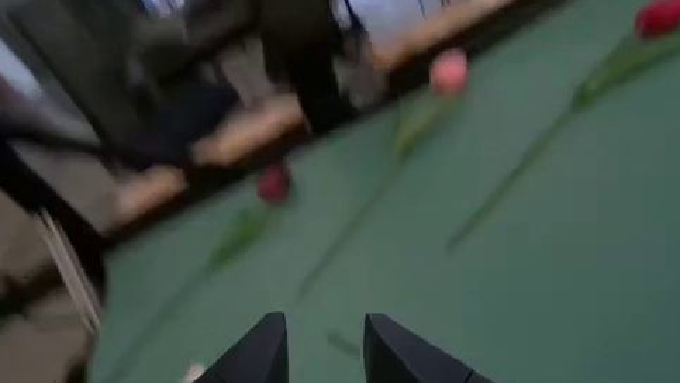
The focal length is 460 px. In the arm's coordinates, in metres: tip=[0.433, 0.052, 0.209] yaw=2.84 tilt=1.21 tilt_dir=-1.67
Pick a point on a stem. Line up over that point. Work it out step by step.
Stem: pixel (537, 149)
Going straight down, the gripper lands: below the picture
Offset right in the picture ≈ 0.125 m
Offset up in the picture ≈ 0.289 m
Picture right, in the arm's axes = (cos(yaw), sin(yaw)) = (cos(2.84), sin(2.84)) = (-0.955, 0.297)
Picture up, in the arm's axes = (-sin(yaw), cos(yaw)) = (-0.297, -0.955)
Move = offset right · picture right + offset up · picture up = 0.125 · (-0.955, 0.297) + 0.289 · (-0.297, -0.955) = (-0.205, -0.239) m
New position = tip + move = (0.433, 0.052) + (-0.205, -0.239) = (0.228, -0.187) m
Length of the move = √((-0.205)² + (-0.239)²) = 0.315 m
Lined up to begin with (within 0.02 m)? 0.315 ≥ 0.02, so no
